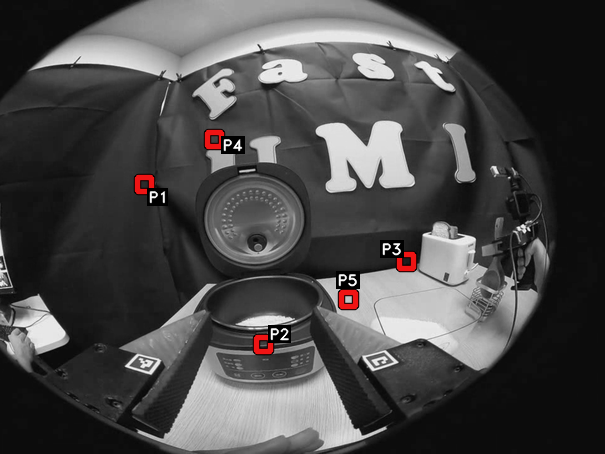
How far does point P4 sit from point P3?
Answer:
approximately 966 mm
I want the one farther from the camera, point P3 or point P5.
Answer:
point P3
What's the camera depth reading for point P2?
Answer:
approximately 181 mm
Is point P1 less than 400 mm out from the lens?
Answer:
no
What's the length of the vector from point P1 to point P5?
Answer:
approximately 922 mm
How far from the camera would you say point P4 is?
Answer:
approximately 709 mm
